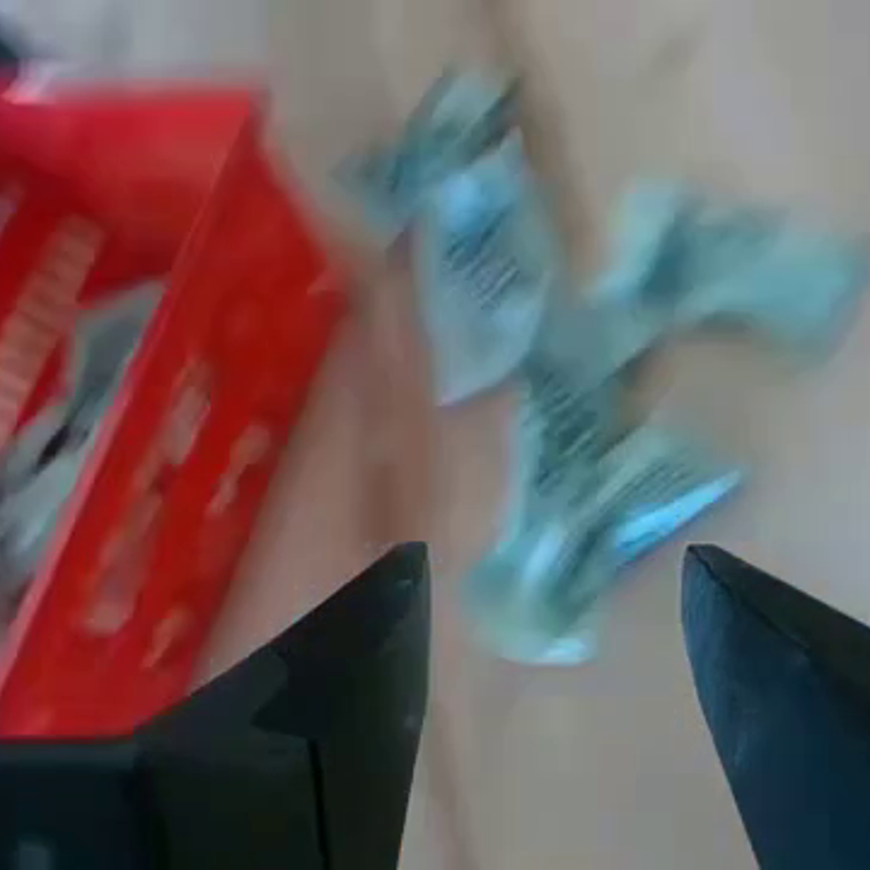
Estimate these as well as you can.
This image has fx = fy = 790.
> The basket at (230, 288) sideways from the fingers: how far in centimetres? Answer in JSON. Use signs: + is right.
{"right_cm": -6.1}
> For the hand to aim right at the basket, up or down according to its camera? Answer in JSON.
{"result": "up"}
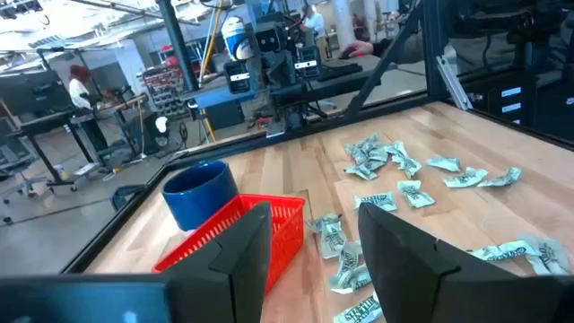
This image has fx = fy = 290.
> The basket at (286, 234) sideways from the fingers: how far in centimetres? Answer in JSON. Count right as positive.
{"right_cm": -1.4}
> For the hand to aim right at the basket at (286, 234), up or down according to its camera? Answer in JSON.
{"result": "down"}
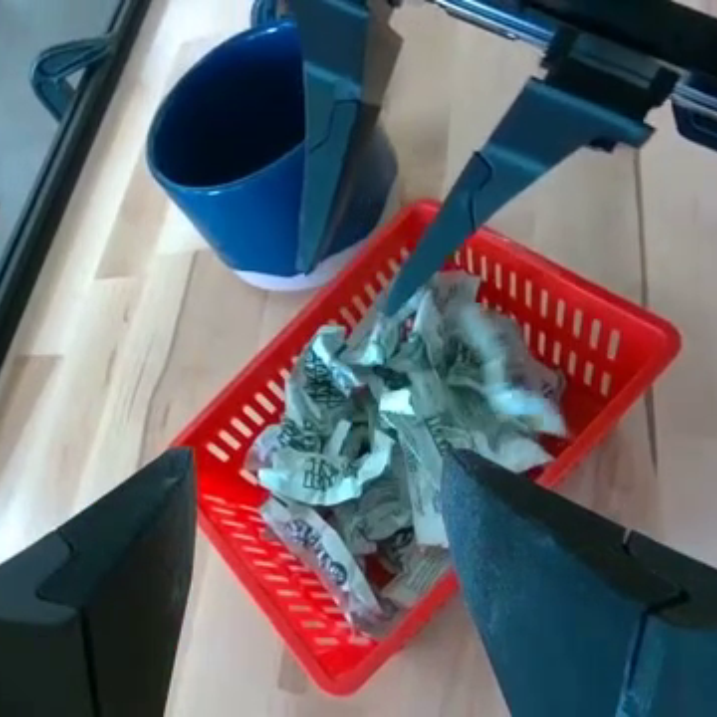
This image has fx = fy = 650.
> The red bin at (594, 327) sideways from the fingers: how far in centimetres? Answer in JSON. Positive means right.
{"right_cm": 10.1}
